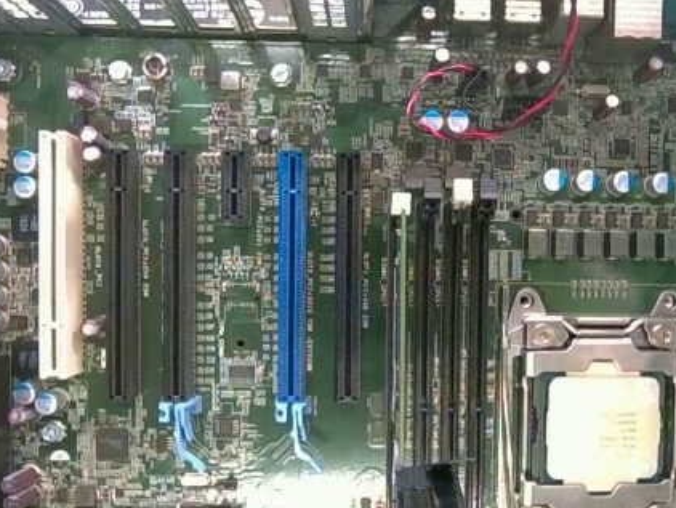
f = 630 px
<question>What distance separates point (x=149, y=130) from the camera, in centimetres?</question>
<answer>24.2</answer>
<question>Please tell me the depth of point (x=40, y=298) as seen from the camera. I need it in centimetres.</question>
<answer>22.8</answer>
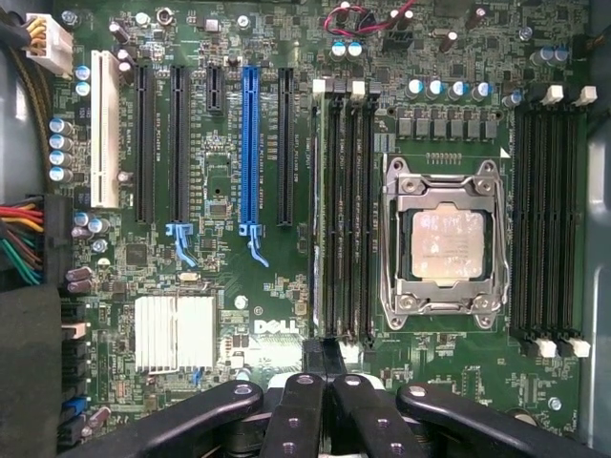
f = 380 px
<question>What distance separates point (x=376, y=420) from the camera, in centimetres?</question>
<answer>8.5</answer>
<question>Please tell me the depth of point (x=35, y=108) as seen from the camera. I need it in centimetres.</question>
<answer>21.0</answer>
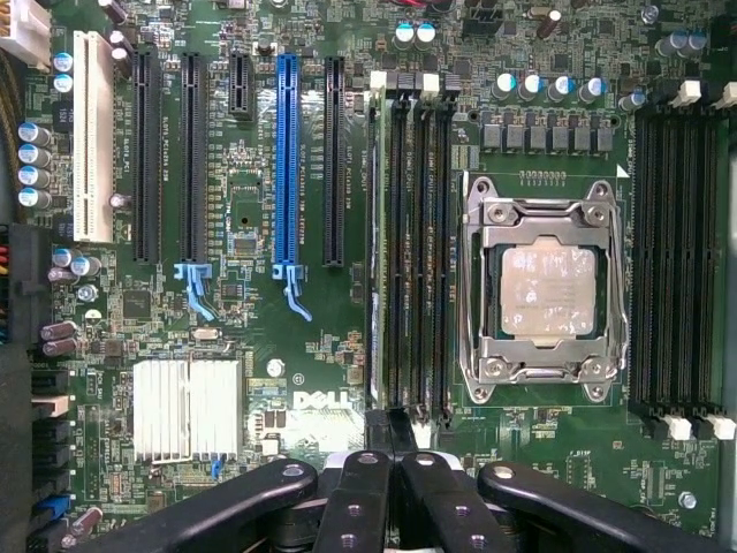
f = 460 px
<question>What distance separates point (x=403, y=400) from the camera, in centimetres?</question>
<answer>20.4</answer>
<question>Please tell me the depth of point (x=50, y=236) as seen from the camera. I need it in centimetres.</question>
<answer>19.5</answer>
